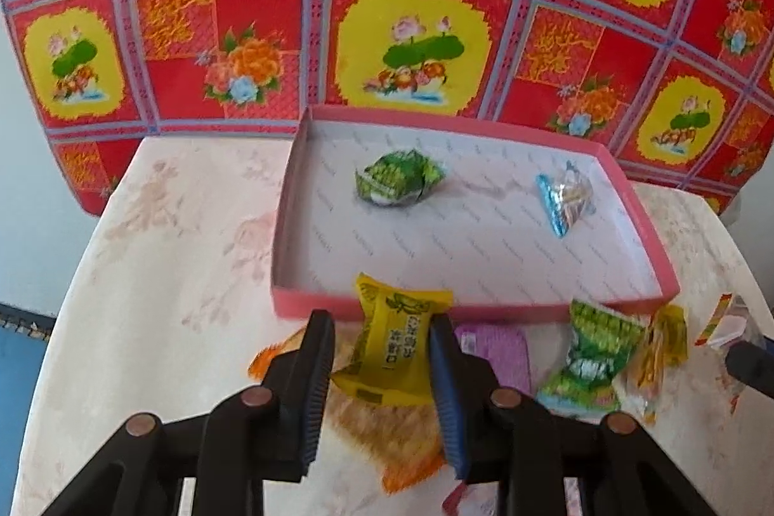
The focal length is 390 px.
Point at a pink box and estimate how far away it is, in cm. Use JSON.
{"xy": [481, 240], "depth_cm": 26.6}
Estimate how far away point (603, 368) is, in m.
0.170
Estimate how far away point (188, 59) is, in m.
0.257
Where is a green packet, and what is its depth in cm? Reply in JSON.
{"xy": [400, 177], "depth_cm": 25.3}
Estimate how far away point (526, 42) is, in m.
0.259
